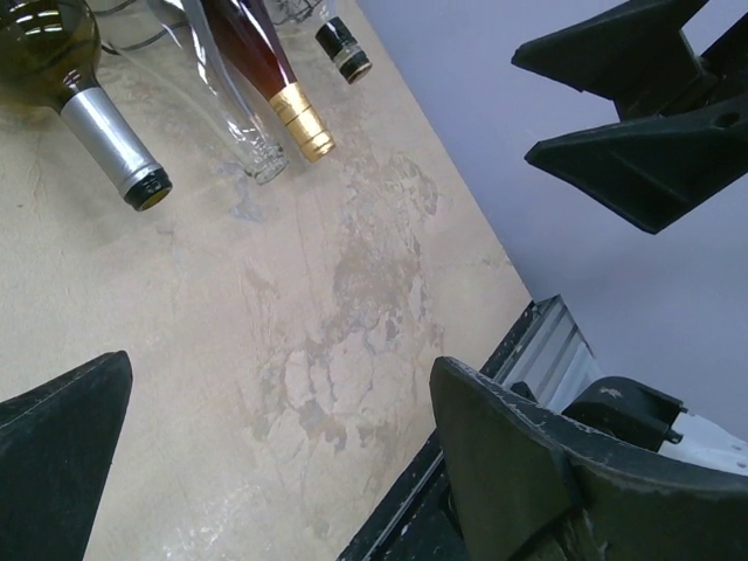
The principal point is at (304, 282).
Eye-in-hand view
Locate the wine bottle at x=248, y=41 relative to the gripper fingertips. Express the answer as x, y, z in cm on the camera axes x right, y down, z forward.
(-3.8, -21.9, 25.8)
